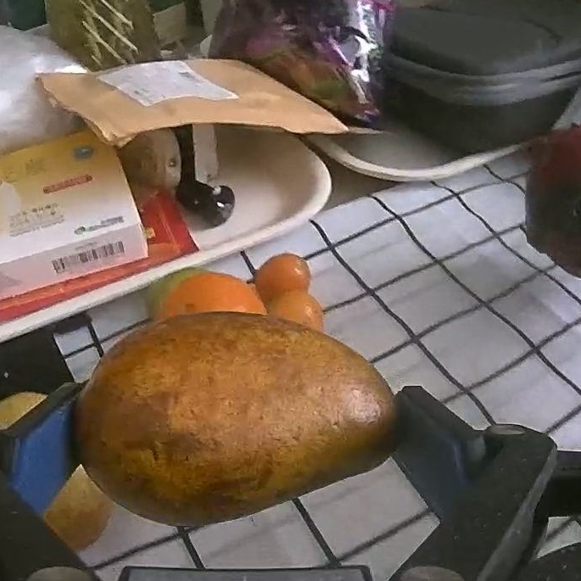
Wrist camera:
Q: Does the brown-yellow mango come in wider than 2cm?
A: Yep.
Q: If the brown-yellow mango is the reference, is the white tray at (299,195) farther from the camera or closer?
A: Farther.
Q: Moving the white tray at (299,195) toward the brown-yellow mango: up or down, as seen in the picture?
A: Down.
